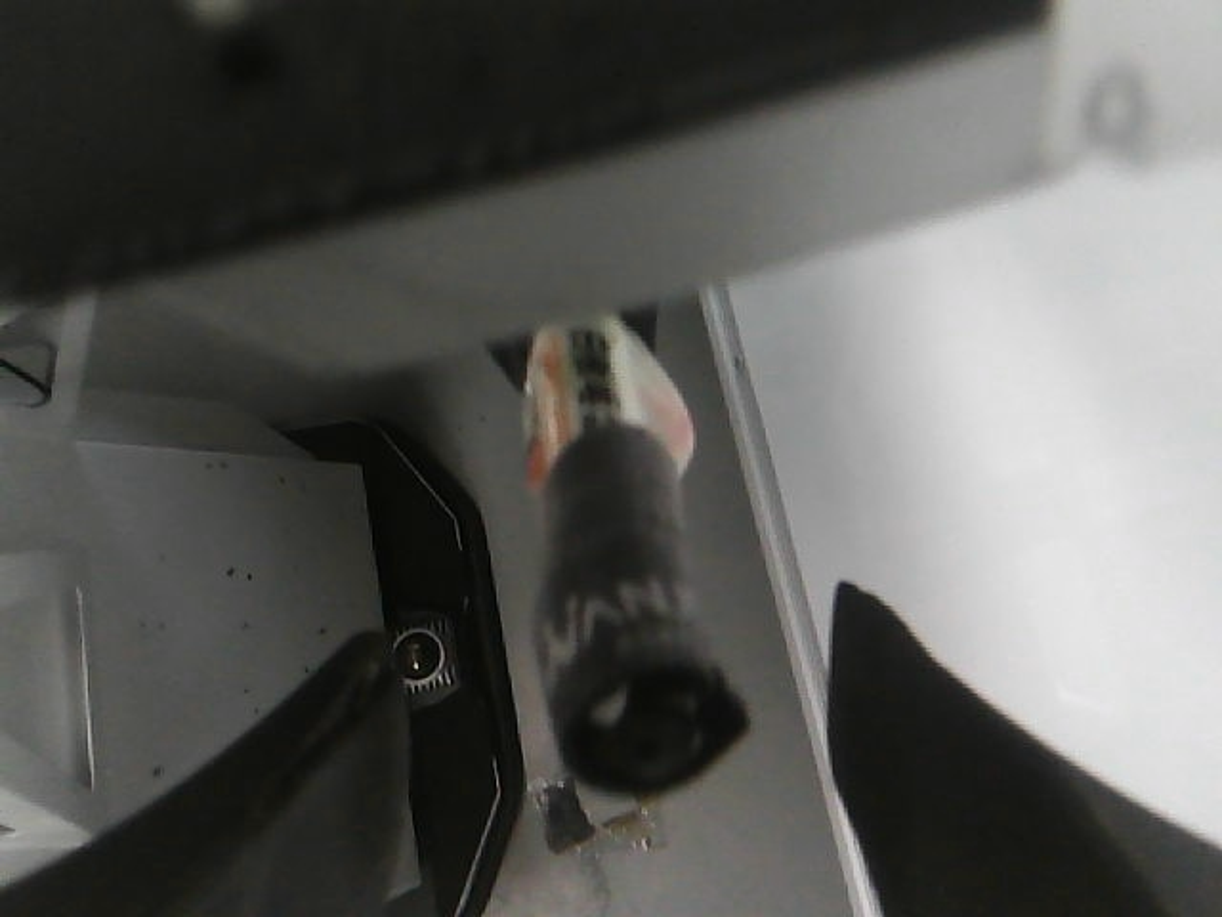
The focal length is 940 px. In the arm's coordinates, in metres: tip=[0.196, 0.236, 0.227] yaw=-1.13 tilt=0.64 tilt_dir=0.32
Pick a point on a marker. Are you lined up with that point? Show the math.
Marker: pixel (611, 614)
Spot straight below the gripper: (628, 695)
Error right in the picture ~ -0.002 m
Error up in the picture ~ 0.010 m
Picture right, in the arm's axes = (cos(yaw), sin(yaw)) = (cos(-1.13), sin(-1.13)) = (0.427, -0.904)
Picture up, in the arm's axes = (-sin(yaw), cos(yaw)) = (0.904, 0.427)
Move = error right * picture right + error up * picture up = -0.002 * (0.427, -0.904) + 0.010 * (0.904, 0.427) = (0.008, 0.006) m
New position = tip + move = (0.196, 0.236) + (0.008, 0.006) = (0.204, 0.242) m
Length of the move = sqrt(0.008**2 + 0.006**2) = 0.010 m
Lined up (within 0.02 m)? 0.010 < 0.02, so yes
